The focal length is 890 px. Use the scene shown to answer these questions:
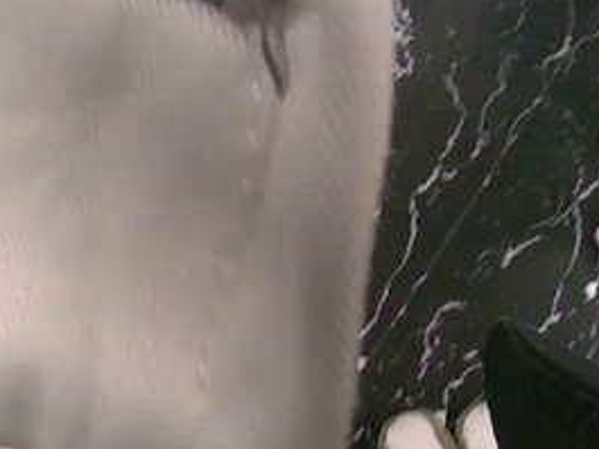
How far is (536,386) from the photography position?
0.418 ft

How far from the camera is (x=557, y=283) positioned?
0.407 meters

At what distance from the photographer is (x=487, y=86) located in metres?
0.429

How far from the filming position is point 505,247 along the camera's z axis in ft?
1.317

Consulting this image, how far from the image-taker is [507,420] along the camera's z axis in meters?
0.141

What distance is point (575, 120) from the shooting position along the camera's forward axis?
1.462 ft

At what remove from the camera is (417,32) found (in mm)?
423

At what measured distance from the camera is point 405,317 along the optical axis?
1.208ft

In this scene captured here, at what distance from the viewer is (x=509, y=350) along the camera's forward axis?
0.140 m
